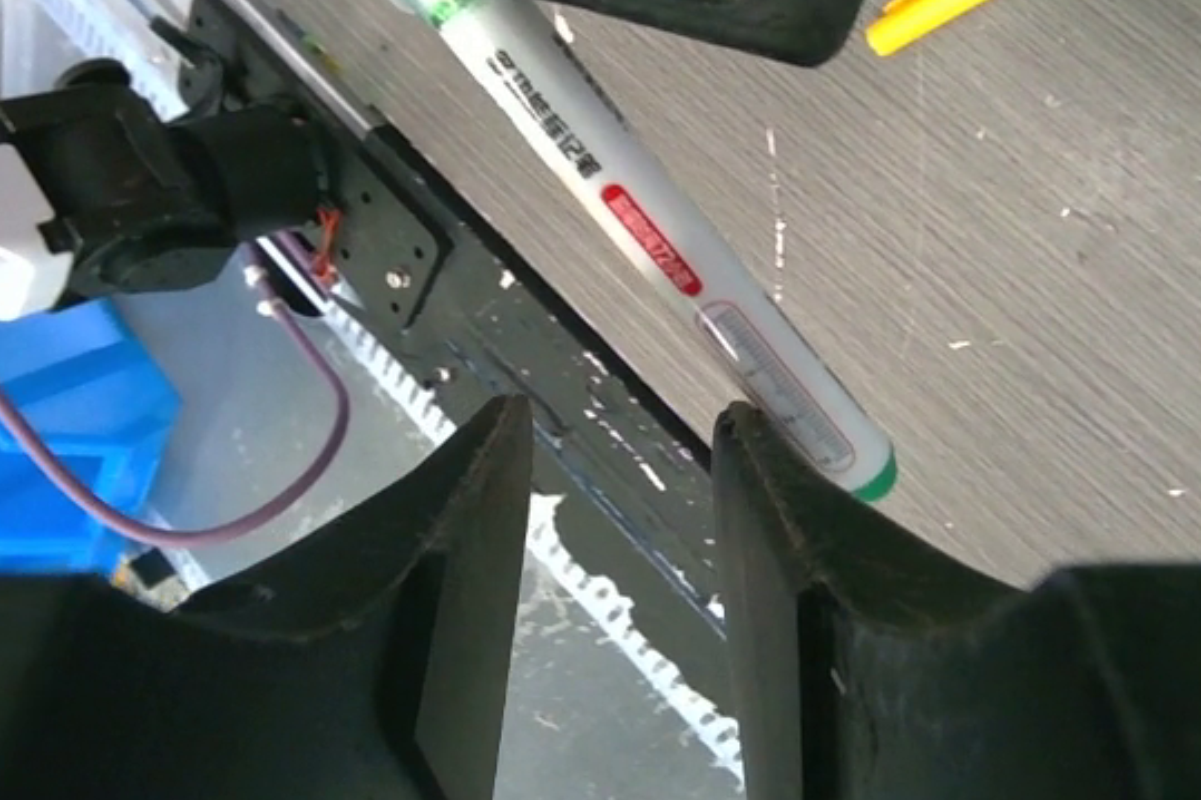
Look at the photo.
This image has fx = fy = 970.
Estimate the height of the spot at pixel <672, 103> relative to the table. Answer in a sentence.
It's 0.0 centimetres up.

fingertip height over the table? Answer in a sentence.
The tips are 19.7 centimetres up.

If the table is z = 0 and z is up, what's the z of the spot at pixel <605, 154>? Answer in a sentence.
Its height is 20.9 centimetres.

